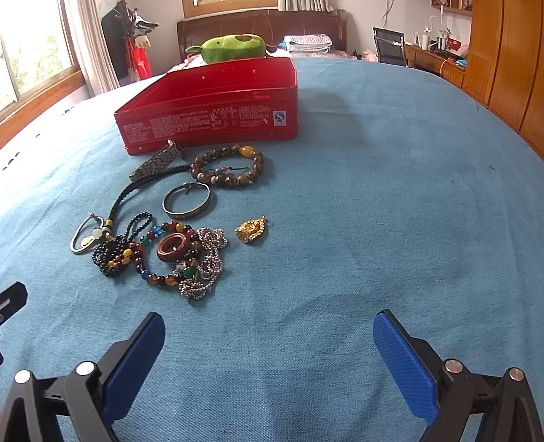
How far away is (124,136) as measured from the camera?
30.7cm

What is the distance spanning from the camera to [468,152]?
0.992 feet

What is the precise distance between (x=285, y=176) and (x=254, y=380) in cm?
19.0

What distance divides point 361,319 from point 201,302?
11.0 cm

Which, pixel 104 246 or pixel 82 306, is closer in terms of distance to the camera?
pixel 82 306

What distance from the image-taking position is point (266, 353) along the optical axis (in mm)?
143

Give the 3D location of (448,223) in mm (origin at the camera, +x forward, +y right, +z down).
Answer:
(207, 169, 0)

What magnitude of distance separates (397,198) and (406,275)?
87mm

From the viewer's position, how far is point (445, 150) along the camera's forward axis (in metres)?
0.301

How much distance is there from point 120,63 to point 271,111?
2441 millimetres

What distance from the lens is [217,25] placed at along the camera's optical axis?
2158 millimetres

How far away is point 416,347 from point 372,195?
0.596 feet

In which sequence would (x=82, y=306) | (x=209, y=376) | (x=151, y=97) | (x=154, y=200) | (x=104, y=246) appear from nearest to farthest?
(x=209, y=376), (x=82, y=306), (x=104, y=246), (x=154, y=200), (x=151, y=97)

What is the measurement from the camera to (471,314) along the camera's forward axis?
0.144 metres

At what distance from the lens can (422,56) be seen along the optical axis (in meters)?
1.870

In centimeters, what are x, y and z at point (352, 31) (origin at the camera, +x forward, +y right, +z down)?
(221.8, 88.3, -211.1)

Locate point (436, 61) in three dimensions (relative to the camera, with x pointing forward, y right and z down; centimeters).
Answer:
(171.2, 151.3, -151.2)

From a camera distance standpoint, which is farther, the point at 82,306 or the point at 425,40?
the point at 425,40

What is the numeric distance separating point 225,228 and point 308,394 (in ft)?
0.472

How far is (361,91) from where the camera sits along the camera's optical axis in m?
0.449

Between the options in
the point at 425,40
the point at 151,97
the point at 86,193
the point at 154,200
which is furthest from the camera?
the point at 425,40

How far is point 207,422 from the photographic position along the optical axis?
0.112 metres

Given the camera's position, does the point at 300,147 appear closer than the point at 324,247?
No
